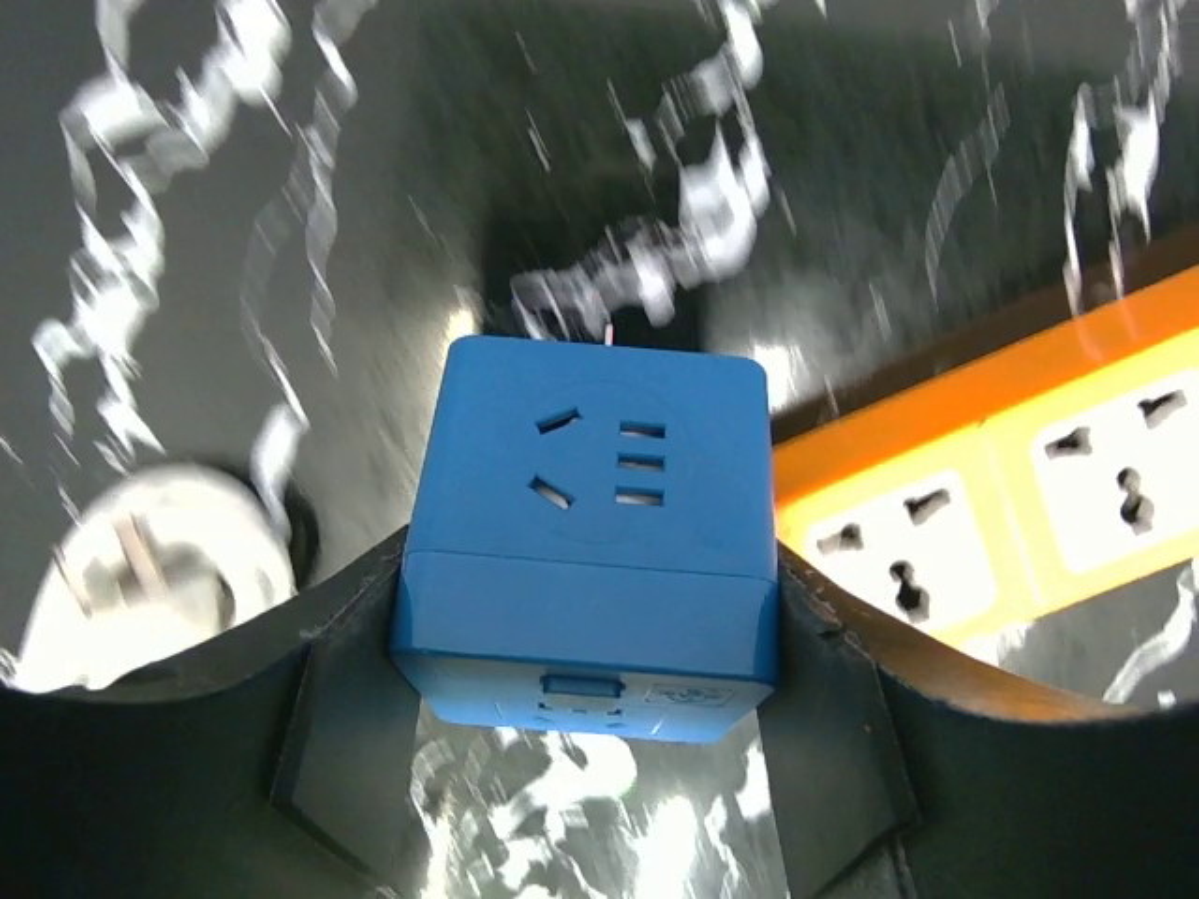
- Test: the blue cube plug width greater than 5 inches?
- Nope
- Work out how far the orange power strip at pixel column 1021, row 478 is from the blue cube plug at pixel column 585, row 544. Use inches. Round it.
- About 4 inches
